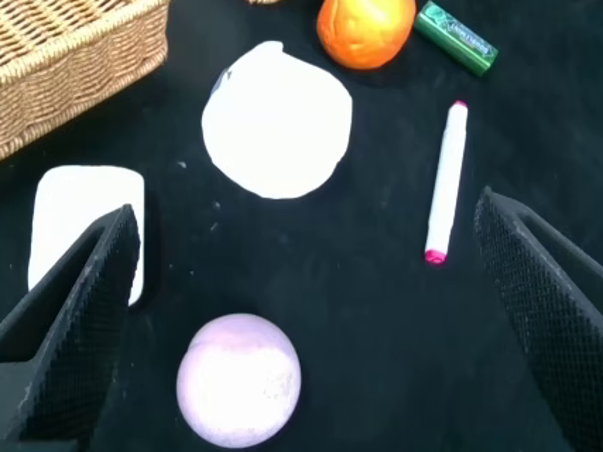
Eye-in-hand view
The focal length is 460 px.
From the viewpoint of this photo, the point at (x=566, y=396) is 95 millimeters away.
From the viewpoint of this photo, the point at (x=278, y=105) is 312 millimeters away.
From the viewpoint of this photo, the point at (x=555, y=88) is 474 millimeters away.
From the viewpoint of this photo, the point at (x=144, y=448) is 237 millimeters away.
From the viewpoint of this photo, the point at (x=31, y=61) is 225 millimeters away.
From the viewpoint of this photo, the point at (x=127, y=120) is 305 millimeters away.
